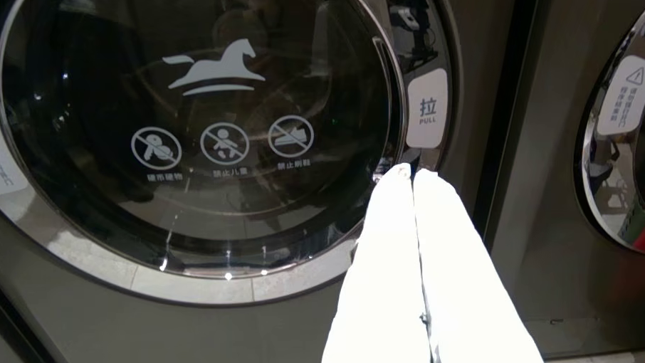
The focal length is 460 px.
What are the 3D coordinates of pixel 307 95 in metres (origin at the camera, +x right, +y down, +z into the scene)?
(-0.015, -0.097, 0.546)

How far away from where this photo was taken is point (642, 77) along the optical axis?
535mm

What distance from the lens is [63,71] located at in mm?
503

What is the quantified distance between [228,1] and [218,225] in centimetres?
28.9

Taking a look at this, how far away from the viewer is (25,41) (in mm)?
479

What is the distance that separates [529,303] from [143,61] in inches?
27.85

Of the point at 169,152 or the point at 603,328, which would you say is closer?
the point at 169,152

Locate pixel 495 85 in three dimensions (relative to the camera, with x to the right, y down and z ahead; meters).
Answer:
(0.223, -0.123, 0.590)

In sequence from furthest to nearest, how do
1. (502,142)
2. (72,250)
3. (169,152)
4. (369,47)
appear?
(502,142) > (72,250) > (169,152) > (369,47)

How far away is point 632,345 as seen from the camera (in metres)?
0.888

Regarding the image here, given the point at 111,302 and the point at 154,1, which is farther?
the point at 111,302

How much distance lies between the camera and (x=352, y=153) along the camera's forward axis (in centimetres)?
60.0

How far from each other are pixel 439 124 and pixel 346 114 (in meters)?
0.119

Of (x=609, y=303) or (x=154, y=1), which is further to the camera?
(x=609, y=303)

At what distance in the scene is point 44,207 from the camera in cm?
57.8

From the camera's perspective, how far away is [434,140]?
593 mm

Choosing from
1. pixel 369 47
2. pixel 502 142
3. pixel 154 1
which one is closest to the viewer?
pixel 154 1

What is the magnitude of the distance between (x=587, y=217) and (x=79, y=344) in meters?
0.806

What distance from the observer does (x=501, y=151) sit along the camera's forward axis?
67.7 centimetres

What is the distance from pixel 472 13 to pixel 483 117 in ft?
0.489

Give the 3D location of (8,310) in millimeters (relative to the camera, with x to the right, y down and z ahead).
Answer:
(-505, 211, 789)

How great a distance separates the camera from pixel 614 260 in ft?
2.383

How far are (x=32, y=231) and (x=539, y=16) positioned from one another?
2.167 feet
